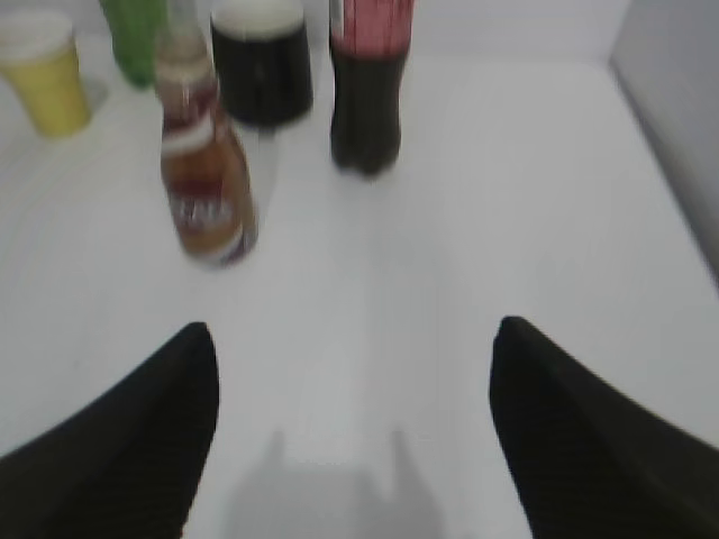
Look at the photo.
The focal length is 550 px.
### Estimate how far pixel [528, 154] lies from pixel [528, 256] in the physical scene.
approx 4.8 inches

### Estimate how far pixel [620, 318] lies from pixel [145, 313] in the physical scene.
approx 12.2 inches

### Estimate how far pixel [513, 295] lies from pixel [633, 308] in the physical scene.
approx 3.1 inches

